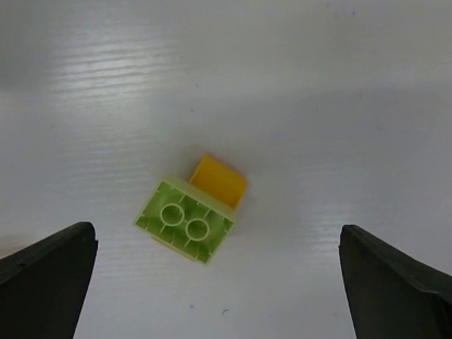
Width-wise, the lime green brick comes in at 4.5 centimetres.
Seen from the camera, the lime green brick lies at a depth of 23.3 centimetres.
